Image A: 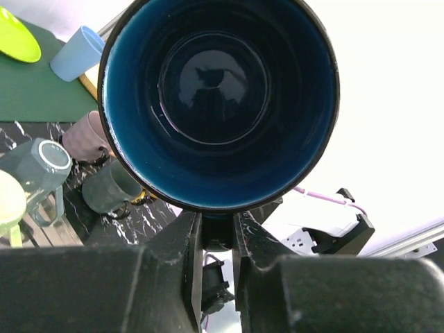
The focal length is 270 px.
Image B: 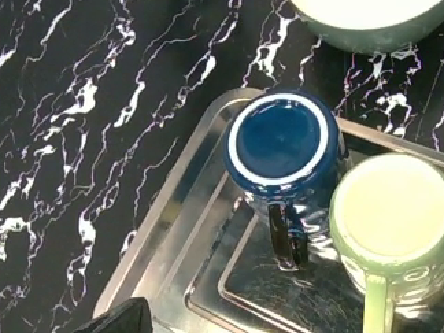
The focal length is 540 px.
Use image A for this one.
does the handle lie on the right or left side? Left.
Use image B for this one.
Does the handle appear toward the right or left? Right.
